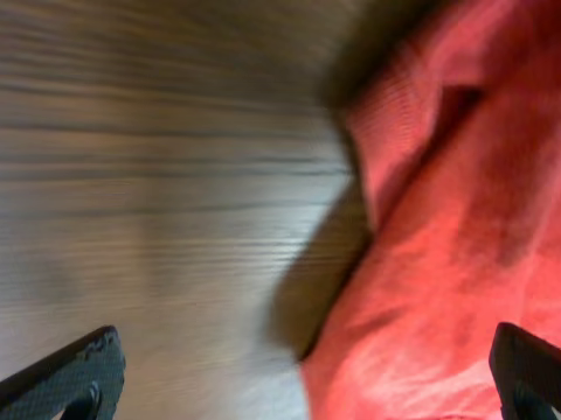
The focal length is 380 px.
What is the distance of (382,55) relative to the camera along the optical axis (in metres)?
0.10

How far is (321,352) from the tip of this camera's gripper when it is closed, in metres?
0.04

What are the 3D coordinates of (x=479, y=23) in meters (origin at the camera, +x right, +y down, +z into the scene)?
(0.051, -0.048, 0.093)

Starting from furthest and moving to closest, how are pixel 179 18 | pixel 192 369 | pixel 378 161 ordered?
1. pixel 192 369
2. pixel 378 161
3. pixel 179 18

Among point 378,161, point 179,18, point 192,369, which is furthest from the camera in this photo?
point 192,369

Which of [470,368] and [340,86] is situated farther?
[470,368]

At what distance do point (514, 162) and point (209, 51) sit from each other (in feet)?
0.28

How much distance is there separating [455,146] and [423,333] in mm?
63

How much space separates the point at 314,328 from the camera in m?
0.14

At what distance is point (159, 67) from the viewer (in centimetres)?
8.6

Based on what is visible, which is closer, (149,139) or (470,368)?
(149,139)

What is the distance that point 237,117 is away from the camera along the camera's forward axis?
97 mm

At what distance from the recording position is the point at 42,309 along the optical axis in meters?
0.10

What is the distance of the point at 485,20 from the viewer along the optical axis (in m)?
0.09

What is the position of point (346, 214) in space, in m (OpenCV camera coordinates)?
(0.022, 0.001, 0.123)

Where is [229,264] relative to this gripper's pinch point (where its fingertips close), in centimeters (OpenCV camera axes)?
(-2.2, -1.7, 2.2)

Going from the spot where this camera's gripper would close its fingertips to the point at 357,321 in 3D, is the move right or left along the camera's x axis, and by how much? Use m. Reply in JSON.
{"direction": "right", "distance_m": 0.018}

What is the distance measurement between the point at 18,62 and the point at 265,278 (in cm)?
8.3

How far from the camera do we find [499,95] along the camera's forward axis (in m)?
0.10

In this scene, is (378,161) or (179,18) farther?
(378,161)

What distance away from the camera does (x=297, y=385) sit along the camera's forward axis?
0.514 feet

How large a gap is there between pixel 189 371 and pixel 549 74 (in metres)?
0.14

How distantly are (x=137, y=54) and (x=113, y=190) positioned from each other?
0.03m

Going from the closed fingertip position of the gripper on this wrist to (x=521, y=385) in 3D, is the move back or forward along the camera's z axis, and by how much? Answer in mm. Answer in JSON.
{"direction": "back", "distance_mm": 17}

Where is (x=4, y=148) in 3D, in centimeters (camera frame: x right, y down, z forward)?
(-5.8, -1.3, 8.5)

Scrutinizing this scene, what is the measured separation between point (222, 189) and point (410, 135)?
5.4cm

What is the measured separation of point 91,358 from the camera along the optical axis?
0.09 metres
